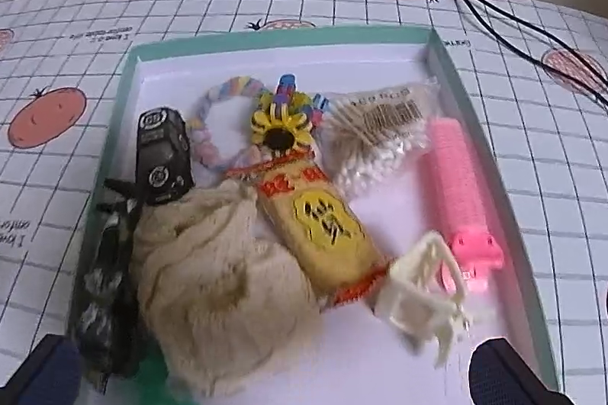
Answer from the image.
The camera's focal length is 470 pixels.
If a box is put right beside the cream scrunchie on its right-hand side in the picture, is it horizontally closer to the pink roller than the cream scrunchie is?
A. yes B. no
A. yes
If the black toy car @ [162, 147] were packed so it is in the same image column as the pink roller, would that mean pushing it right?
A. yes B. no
A. yes
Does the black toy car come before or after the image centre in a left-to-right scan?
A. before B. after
A. before
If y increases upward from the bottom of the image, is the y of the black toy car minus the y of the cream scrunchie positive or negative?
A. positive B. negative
A. positive
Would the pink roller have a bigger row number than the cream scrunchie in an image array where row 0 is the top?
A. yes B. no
B. no
